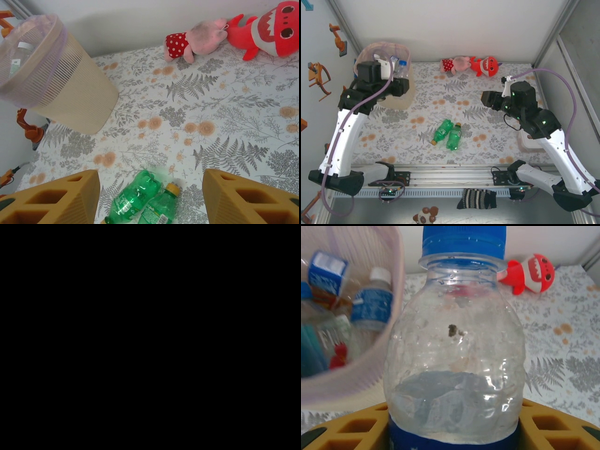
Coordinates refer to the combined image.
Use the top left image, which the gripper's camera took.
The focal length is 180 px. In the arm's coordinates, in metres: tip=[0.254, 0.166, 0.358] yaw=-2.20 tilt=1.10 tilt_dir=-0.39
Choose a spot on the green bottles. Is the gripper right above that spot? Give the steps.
Green bottles: at (133, 198)
Spot straight below the gripper: (227, 218)
Error right in the image ~ -0.178 m
Error up in the image ~ 0.041 m
Image right, in the arm's axes = (cos(yaw), sin(yaw)) = (cos(-2.20), sin(-2.20)) = (-0.589, -0.808)
Image up, in the arm's axes = (-sin(yaw), cos(yaw)) = (0.808, -0.589)
Move = error right * image right + error up * image up = -0.178 * (-0.589, -0.808) + 0.041 * (0.808, -0.589) = (0.138, 0.120) m
Target = tip + move = (0.254, 0.166) + (0.138, 0.120) = (0.392, 0.286) m
Length of the move = sqrt(0.138**2 + 0.120**2) = 0.183 m
Lined up (within 0.02 m)? 0.183 >= 0.02, so no
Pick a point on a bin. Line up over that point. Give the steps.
Bin: at (61, 89)
Spot straight below the gripper: (227, 218)
Error right in the image ~ -0.306 m
Error up in the image ~ 0.278 m
Image right, in the arm's axes = (cos(yaw), sin(yaw)) = (cos(-2.20), sin(-2.20)) = (-0.589, -0.808)
Image up, in the arm's axes = (-sin(yaw), cos(yaw)) = (0.808, -0.589)
Move = error right * image right + error up * image up = -0.306 * (-0.589, -0.808) + 0.278 * (0.808, -0.589) = (0.405, 0.084) m
Target = tip + move = (0.254, 0.166) + (0.405, 0.084) = (0.659, 0.250) m
Length of the move = sqrt(0.405**2 + 0.084**2) = 0.414 m
Lined up before moving (within 0.02 m)? 0.414 >= 0.02, so no
